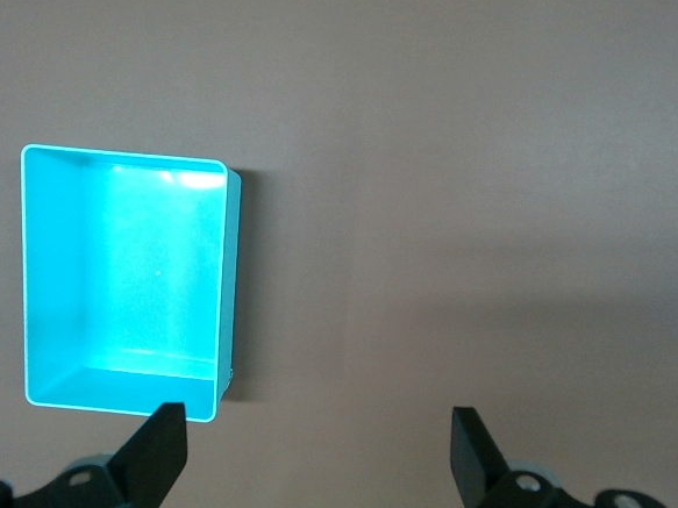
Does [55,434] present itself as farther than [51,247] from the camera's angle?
Yes

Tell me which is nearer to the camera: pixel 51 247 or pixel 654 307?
pixel 51 247

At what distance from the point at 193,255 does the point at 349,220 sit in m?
0.224

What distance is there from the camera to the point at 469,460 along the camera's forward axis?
12.6 cm

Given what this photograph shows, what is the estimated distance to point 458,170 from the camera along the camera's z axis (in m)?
0.608

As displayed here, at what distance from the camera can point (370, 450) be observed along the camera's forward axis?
66.2 cm

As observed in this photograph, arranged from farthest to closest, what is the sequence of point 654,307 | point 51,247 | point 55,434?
point 55,434 > point 654,307 > point 51,247

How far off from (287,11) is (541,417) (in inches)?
26.28

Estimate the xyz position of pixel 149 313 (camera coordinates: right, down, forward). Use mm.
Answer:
(-272, 85, 648)

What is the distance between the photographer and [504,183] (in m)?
0.608

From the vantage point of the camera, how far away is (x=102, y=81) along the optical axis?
2.004ft

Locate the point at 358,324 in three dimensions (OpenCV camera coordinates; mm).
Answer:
(28, 101, 639)

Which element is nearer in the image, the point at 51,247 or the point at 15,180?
the point at 51,247

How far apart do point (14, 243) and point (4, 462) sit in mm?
338

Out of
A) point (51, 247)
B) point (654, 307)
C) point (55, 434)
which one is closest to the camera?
point (51, 247)

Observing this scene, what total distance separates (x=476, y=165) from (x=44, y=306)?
0.592 meters

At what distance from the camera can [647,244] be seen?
24.04 inches

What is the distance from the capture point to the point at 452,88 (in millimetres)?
595

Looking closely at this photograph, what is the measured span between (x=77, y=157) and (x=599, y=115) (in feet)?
2.259

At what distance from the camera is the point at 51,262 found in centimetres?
58.5

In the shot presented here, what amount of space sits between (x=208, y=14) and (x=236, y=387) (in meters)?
0.514

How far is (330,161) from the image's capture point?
613 millimetres

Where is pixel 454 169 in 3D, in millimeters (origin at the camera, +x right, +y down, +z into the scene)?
(156, -115, 608)
